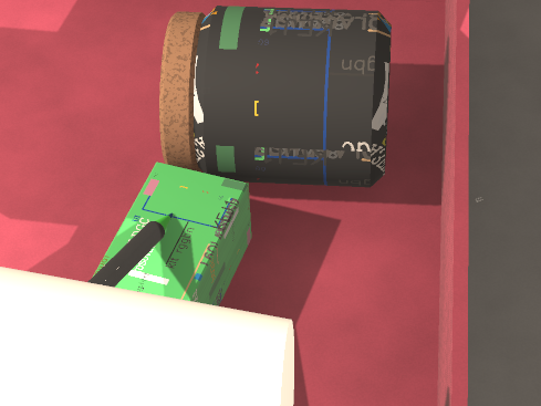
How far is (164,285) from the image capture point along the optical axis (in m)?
0.63

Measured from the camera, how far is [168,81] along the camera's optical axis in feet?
2.21

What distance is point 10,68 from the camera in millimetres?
783

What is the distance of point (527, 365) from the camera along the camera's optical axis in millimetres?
650

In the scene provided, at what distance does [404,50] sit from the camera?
2.568ft

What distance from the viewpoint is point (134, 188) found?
2.370ft

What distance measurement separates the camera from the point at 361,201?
28.05 inches

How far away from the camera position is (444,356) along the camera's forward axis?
1.899ft

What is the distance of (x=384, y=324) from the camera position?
2.175 ft

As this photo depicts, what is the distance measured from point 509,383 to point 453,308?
0.451 feet

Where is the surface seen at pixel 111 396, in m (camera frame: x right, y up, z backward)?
(-0.048, -0.058, -0.465)

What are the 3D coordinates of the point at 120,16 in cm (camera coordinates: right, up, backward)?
(-7.8, 9.7, -80.8)

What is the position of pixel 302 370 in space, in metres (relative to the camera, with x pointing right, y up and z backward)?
(0.013, -0.070, -0.648)
